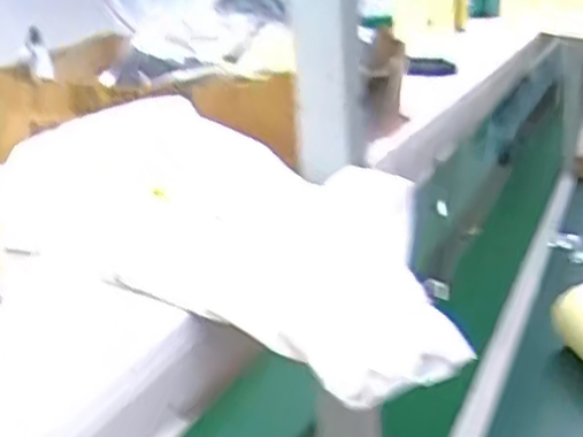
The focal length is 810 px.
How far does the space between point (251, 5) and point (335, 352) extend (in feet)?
1.39

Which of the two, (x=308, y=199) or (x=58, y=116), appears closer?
(x=308, y=199)

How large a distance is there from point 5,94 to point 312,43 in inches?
13.62

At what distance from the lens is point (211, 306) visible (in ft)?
1.56

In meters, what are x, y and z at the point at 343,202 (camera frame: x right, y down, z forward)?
(0.032, -0.010, 0.500)

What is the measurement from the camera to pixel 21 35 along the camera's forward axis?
2.921 feet

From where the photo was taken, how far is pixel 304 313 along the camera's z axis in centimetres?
47.2

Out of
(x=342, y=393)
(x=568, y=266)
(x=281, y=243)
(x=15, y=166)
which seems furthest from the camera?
(x=568, y=266)

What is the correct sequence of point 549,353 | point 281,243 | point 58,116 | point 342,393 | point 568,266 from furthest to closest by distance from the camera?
1. point 568,266
2. point 549,353
3. point 58,116
4. point 281,243
5. point 342,393

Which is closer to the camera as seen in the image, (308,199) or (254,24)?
(308,199)

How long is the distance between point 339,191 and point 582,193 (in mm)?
1691

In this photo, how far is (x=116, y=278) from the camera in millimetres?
506

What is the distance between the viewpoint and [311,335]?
0.46 metres

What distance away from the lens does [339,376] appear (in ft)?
1.51

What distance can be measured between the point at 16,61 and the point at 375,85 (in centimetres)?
41.9

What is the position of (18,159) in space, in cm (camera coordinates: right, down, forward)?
(-21.7, -4.7, 64.3)

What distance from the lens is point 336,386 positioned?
18.08 inches

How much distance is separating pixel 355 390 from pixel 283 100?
27.4 cm

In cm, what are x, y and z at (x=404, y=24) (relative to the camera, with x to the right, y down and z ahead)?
(26.1, -44.9, 186.5)

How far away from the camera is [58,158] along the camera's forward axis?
0.63 metres

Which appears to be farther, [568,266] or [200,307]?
[568,266]

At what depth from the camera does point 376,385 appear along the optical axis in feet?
1.54

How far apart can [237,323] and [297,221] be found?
8.4 cm
